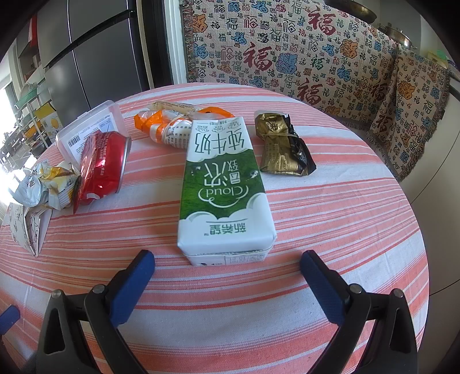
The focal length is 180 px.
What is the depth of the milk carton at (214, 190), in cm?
9.5
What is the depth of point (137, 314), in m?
0.082
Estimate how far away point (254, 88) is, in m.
0.298
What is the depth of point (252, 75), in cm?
58.1
